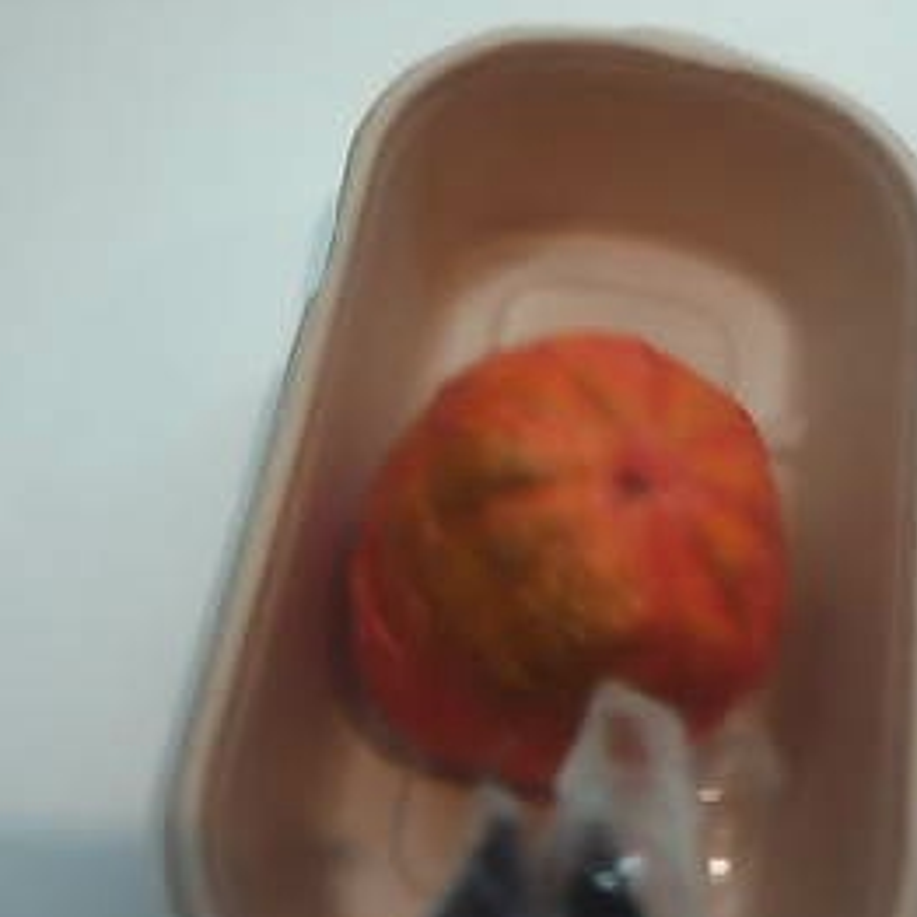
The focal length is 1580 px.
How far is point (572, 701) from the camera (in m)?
0.230
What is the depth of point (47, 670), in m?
0.276
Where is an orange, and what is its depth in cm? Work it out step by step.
Pixel: (572, 547)
Edge pixels: (351, 634), (774, 477)
Size in the image = √((774 − 351)² + (634 − 477)²) = 451 px
Physical size ≈ 7.0 cm
Distance = focal length × physical size / size in the image = 1580 × 7.0 / 451 = 24.5 cm
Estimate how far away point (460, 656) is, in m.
0.231
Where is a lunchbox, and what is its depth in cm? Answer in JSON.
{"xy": [887, 274], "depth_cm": 29.9}
